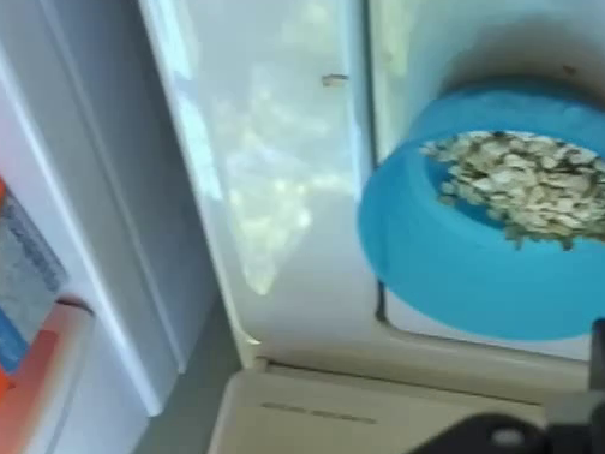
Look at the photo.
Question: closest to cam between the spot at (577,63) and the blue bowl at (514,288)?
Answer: The spot at (577,63).

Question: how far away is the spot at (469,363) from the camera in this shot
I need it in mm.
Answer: 472 mm.

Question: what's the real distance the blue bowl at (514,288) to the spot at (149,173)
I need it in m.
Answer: 0.244 m.

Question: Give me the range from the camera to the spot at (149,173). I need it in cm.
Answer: 53.1 cm.

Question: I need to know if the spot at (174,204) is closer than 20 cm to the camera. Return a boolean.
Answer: False

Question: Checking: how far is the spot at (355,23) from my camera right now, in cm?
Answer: 32.8 cm.

